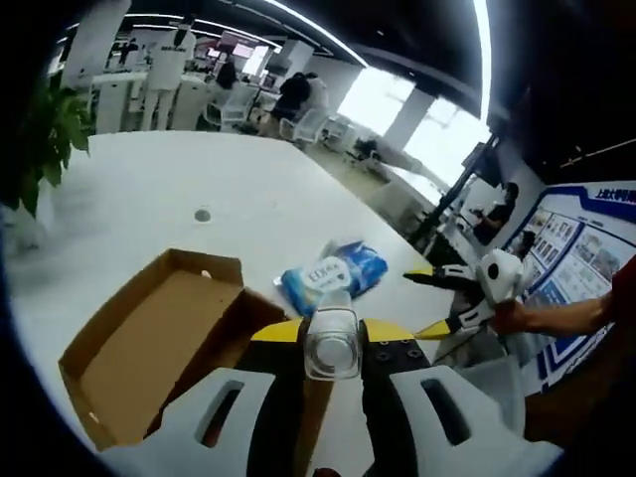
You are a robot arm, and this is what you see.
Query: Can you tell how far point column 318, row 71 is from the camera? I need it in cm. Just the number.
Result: 515.5
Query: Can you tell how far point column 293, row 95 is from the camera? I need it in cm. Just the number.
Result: 280.2
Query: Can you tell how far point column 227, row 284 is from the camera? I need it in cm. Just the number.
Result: 25.7
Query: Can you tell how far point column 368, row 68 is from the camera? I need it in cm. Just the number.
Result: 450.6
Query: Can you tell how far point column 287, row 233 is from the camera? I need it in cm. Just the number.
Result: 52.9
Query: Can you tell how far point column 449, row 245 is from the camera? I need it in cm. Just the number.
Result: 78.4
